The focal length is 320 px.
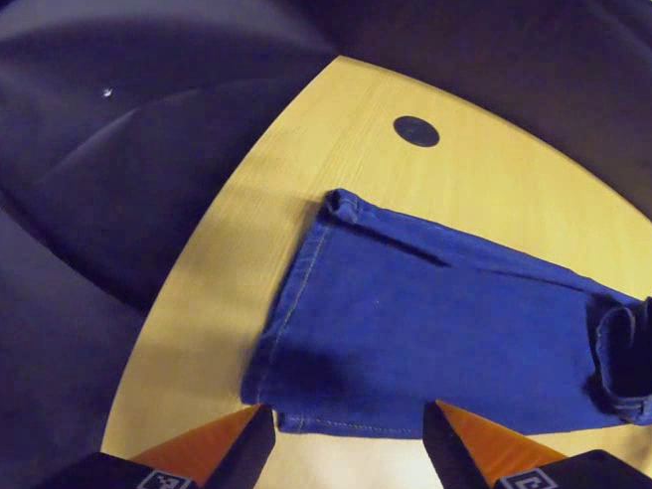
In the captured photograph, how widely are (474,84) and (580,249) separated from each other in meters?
0.266

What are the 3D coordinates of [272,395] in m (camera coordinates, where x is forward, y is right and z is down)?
(0.179, -0.035, 0.107)

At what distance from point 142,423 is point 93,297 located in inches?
11.09

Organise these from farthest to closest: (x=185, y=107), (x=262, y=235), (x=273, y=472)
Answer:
(x=185, y=107) > (x=262, y=235) > (x=273, y=472)

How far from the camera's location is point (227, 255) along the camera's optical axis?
0.225 metres

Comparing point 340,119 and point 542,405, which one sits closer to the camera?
point 542,405

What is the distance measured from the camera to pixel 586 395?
208mm

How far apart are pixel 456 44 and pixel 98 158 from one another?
0.443 m

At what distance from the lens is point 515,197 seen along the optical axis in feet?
1.013

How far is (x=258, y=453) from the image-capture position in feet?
0.339

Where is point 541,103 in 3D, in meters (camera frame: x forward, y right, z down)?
(0.286, 0.255, -0.203)

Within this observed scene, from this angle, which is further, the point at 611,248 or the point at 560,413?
the point at 611,248

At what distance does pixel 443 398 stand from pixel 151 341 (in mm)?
215

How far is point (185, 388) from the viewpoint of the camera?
177 mm

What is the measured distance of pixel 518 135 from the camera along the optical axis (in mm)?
359

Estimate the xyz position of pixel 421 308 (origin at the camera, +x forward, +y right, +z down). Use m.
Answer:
(0.227, 0.072, 0.054)

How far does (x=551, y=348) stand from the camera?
9.07 inches

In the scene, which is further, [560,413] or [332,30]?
[332,30]

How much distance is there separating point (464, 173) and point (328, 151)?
146 millimetres

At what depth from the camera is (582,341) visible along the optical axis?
0.240 metres

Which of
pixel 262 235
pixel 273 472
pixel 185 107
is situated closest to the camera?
pixel 273 472

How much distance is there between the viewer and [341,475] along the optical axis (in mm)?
160

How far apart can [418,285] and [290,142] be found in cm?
18.6
